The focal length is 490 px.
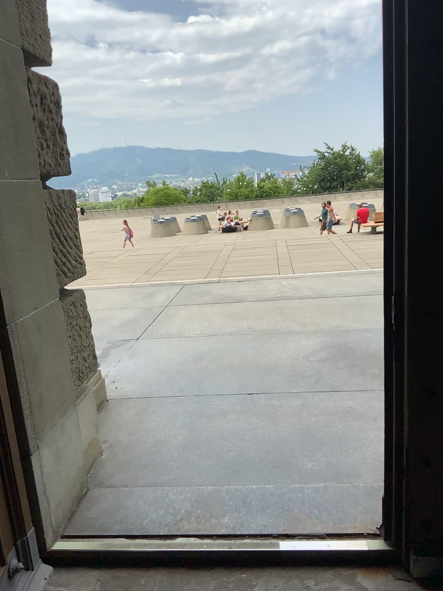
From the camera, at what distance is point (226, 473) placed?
7.96 ft

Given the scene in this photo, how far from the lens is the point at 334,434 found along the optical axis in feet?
8.88

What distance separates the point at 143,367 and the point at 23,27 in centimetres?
258

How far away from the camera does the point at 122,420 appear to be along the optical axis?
10.0ft

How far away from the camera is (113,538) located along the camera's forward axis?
2006mm

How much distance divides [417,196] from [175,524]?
1.59 metres

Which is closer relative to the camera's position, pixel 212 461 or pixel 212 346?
pixel 212 461

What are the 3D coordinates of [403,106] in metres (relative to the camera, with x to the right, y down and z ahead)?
(0.52, -0.54, 1.42)

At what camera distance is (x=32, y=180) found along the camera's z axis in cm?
198

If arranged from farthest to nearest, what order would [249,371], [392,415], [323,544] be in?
[249,371]
[323,544]
[392,415]

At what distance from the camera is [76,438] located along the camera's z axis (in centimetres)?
234

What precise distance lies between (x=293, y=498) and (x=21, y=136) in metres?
1.89

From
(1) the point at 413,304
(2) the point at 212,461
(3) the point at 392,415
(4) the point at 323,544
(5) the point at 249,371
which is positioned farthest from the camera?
(5) the point at 249,371

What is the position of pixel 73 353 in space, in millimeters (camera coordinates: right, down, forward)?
(-722, 289, 2389)

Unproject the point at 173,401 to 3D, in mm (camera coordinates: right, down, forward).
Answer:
(-331, 722, 3293)

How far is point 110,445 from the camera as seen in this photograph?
2748 millimetres

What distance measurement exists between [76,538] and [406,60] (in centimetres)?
210

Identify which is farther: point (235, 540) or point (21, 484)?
point (235, 540)

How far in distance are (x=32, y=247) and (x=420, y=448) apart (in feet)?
5.32

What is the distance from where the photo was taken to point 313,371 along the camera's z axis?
3.64 metres

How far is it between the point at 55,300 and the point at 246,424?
137 centimetres

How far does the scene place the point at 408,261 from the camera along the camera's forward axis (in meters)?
1.52

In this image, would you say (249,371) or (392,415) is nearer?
(392,415)
